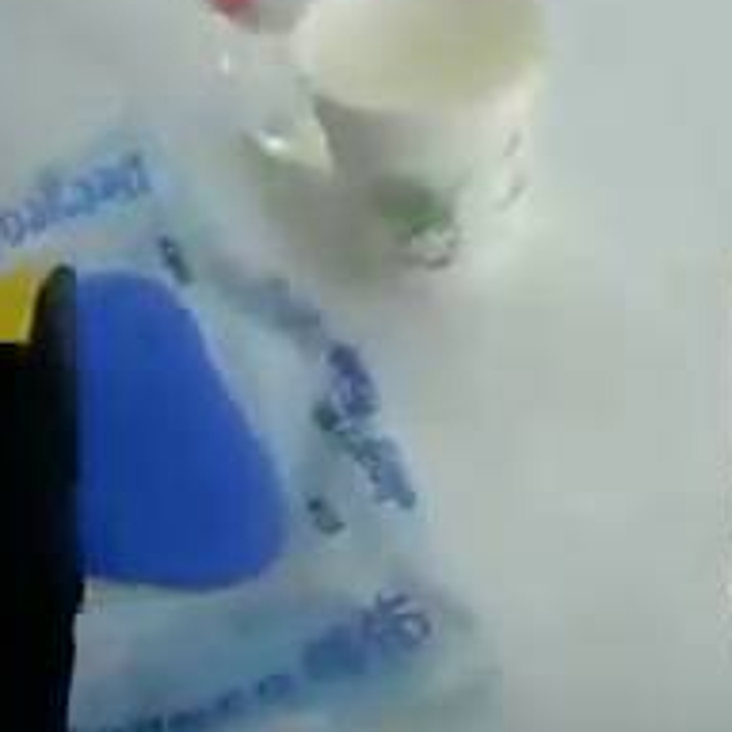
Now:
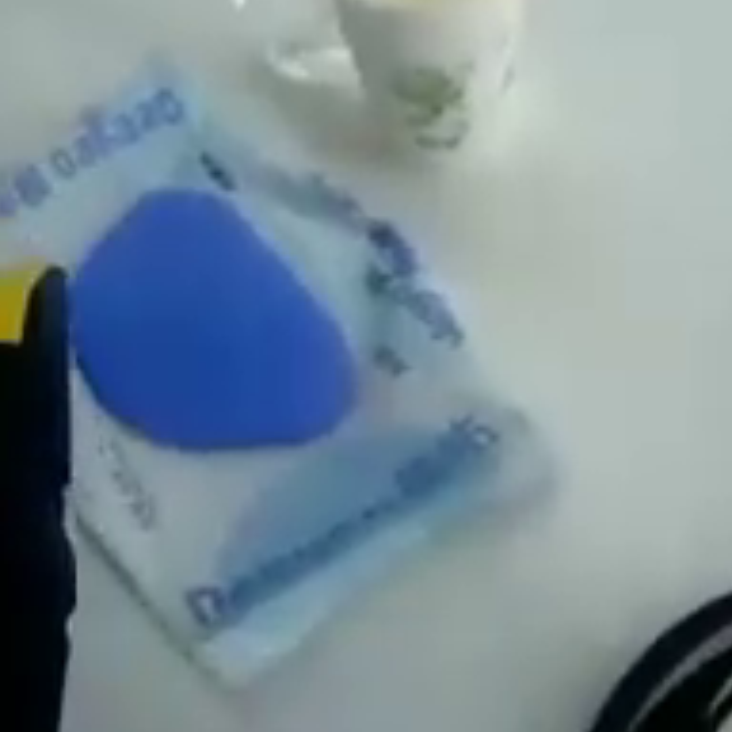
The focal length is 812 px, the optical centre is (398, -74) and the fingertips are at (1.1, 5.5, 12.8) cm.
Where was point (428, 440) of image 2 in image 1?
[350, 613]
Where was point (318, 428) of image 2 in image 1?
[230, 575]
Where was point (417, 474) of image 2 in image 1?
[329, 653]
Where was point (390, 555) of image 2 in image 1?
out of view
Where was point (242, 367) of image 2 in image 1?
[161, 490]
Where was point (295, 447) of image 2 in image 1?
[195, 595]
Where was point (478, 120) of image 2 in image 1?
[469, 239]
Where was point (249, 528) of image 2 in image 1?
[125, 677]
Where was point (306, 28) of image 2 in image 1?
[293, 106]
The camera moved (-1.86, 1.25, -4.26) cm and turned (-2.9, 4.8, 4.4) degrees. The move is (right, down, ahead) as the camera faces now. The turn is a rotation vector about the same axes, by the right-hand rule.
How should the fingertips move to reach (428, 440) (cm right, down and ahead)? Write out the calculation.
Same point in image 1: (350, 613)
Lens distortion: too large to triangulate
Depth ≈ 17.7 cm
Right of the camera ≈ 0.8 cm
Down from the camera ≈ 13.1 cm
Offset = (right, down, depth) − fingertips = (0.8, 13.1, 17.7) − (1.1, 5.5, 12.8) = (-0.3, 7.6, 4.9) cm
If I closed now, would that point be between the fingertips? no
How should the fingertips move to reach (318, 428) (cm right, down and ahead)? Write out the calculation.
Same point in image 1: (230, 575)
Lens distortion: too large to triangulate
Depth ≈ 18.4 cm
Right of the camera ≈ -2.1 cm
Down from the camera ≈ 13.3 cm
Offset = (right, down, depth) − fingertips = (-2.1, 13.3, 18.4) − (1.1, 5.5, 12.8) = (-3.2, 7.8, 5.6) cm
If I closed now, would that point be between the fingertips? no
